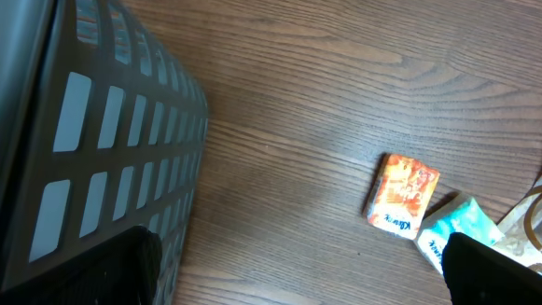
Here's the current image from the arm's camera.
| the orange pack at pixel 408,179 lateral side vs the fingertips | right |
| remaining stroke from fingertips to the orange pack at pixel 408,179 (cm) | 19 |
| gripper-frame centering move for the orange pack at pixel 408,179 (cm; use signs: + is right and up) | (11, -10) |
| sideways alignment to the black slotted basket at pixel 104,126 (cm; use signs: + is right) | -8 |
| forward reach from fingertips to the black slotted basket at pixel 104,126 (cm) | 4 |
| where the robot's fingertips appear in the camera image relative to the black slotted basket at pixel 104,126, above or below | below |
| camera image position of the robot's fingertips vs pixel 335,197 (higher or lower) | lower |
